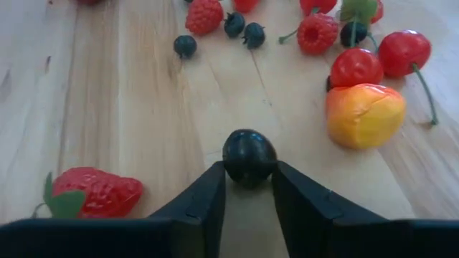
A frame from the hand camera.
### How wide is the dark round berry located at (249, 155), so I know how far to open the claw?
2.4 cm

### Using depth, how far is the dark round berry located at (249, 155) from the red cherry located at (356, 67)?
7.5 cm

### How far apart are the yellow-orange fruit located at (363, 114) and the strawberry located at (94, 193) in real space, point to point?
11.3 cm

